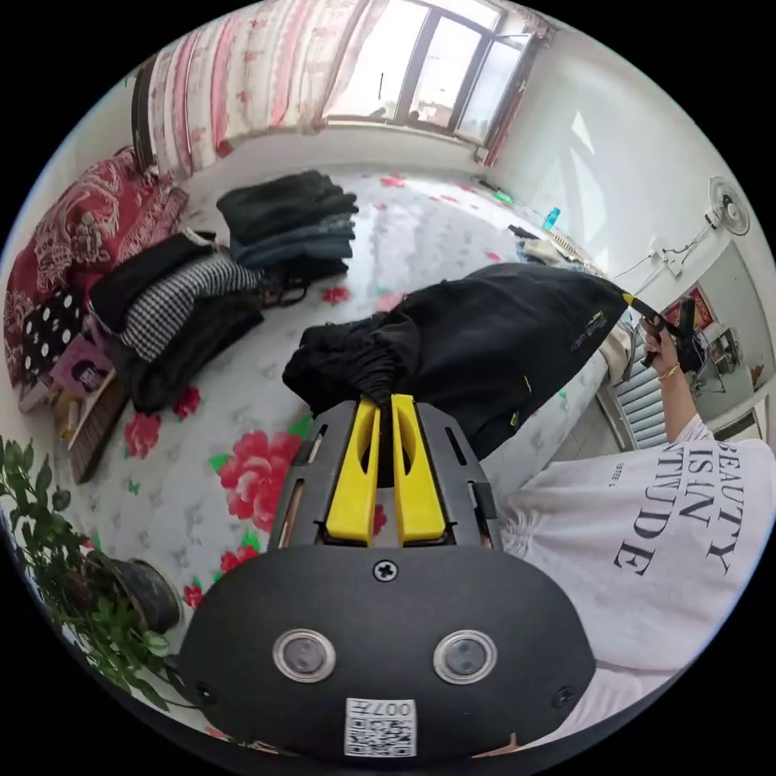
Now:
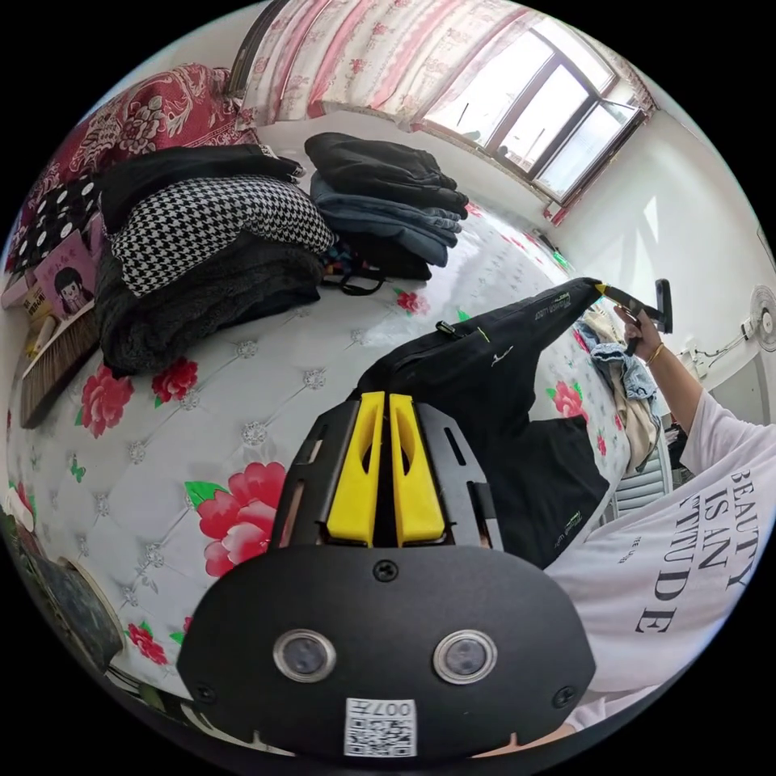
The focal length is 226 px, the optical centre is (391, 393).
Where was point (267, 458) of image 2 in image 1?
[253, 428]
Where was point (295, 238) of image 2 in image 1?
[230, 289]
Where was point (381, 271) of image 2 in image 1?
[304, 279]
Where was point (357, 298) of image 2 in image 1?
[292, 307]
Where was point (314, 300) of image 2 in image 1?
[260, 321]
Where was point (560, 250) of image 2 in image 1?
[502, 189]
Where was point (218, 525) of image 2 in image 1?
[231, 479]
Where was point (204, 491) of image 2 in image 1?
[220, 461]
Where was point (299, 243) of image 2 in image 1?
[234, 291]
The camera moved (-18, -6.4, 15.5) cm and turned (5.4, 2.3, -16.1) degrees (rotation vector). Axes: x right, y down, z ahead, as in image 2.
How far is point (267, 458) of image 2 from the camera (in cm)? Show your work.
Same point in image 1: (253, 428)
Lens distortion: too large to triangulate
Depth by eye ≈ 29.9 cm
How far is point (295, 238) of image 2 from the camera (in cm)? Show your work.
Same point in image 1: (230, 289)
Lens distortion: too large to triangulate
Depth by eye ≈ 32.3 cm
